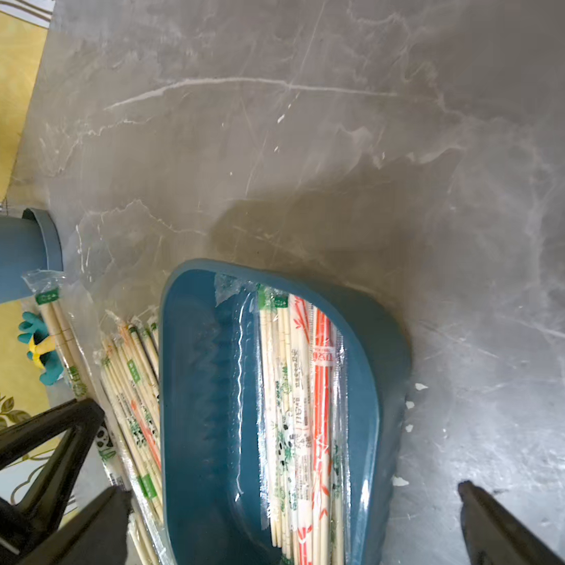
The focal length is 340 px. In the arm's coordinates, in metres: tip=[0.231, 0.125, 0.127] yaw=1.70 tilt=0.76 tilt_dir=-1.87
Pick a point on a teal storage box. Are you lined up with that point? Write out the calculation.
Teal storage box: at (210, 424)
Going straight down, the gripper lands at: (433, 377)
Offset right in the image ≈ -0.166 m
Offset up in the image ≈ -0.073 m
Image right, in the arm's axes = (cos(yaw), sin(yaw)) = (cos(1.70), sin(1.70)) = (-0.129, 0.992)
Image up, in the arm's axes = (-sin(yaw), cos(yaw)) = (-0.992, -0.129)
Move = offset right × image right + offset up × image up = -0.166 × (-0.129, 0.992) + (-0.073) × (-0.992, -0.129) = (0.094, -0.155) m
Goal = tip + move = (0.231, 0.125) + (0.094, -0.155) = (0.325, -0.030) m
Distance to move = √(0.094² + (-0.155)²) = 0.181 m
Lined up (within 0.02 m)? 0.181 ≥ 0.02, so no
